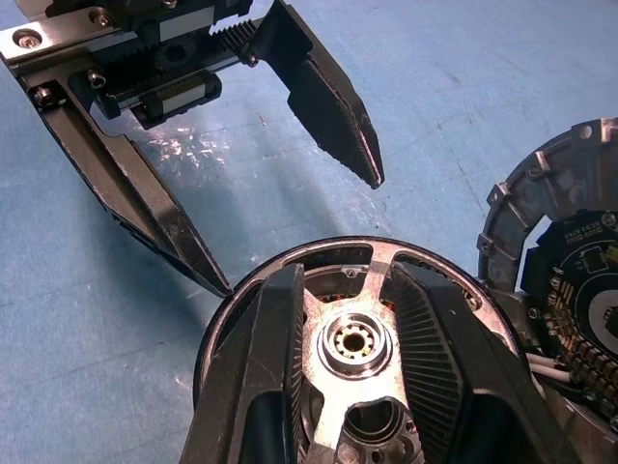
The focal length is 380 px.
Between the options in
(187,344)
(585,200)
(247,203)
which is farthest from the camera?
(247,203)

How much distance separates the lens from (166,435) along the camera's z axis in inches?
5.14

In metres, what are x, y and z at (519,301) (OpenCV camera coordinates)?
(0.065, 0.020, 0.115)

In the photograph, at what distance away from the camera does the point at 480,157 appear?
0.776 feet

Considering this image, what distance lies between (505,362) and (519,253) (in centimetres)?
5.8

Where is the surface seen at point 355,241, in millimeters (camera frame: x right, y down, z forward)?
(15, 2, 114)

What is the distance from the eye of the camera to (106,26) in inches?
4.31

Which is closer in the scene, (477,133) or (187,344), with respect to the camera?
(187,344)

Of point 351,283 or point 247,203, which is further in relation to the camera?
point 247,203

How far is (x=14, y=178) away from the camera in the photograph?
0.17 m

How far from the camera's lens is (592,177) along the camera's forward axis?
0.282 ft

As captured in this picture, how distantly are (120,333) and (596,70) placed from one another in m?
0.40

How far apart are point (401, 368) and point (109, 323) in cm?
11.4

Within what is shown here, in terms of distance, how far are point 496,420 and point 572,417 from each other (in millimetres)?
61

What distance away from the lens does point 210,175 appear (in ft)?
0.64

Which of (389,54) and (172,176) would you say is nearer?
(172,176)

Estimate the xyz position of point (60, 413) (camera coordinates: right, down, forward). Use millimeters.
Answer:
(-84, 62, 129)

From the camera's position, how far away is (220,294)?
0.361ft

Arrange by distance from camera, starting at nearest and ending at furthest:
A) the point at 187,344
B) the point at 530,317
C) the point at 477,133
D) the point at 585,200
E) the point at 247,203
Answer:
the point at 585,200
the point at 530,317
the point at 187,344
the point at 247,203
the point at 477,133

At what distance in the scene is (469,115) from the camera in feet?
0.84

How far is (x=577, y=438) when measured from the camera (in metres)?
0.10

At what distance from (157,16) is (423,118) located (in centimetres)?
18.1

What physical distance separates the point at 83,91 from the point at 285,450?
0.376 ft
